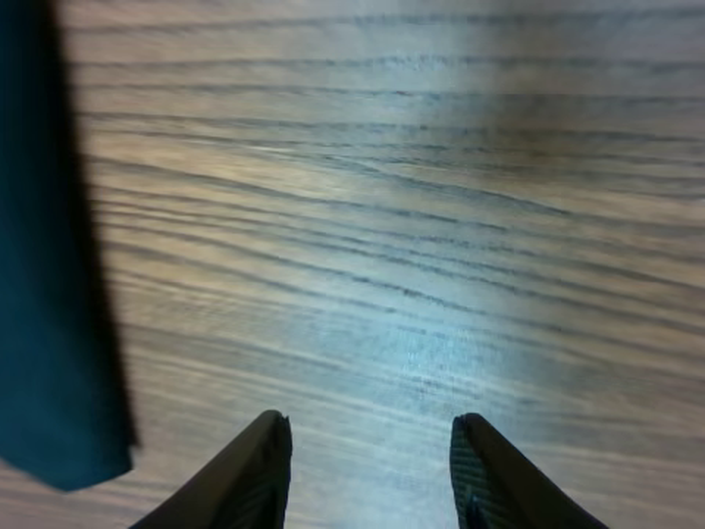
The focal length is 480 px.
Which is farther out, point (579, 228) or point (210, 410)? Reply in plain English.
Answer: Comparing how far point (579, 228) and point (210, 410) are from the camera, the farther is point (210, 410).
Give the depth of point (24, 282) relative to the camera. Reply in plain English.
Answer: The depth at point (24, 282) is 15.7 cm.
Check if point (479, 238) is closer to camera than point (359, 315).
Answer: yes
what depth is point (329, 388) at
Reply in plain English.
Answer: Relative to the camera, point (329, 388) sits at a depth of 17.3 cm.
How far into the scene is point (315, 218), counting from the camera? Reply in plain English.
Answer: As far as I can tell, point (315, 218) is 14.3 cm from the camera.
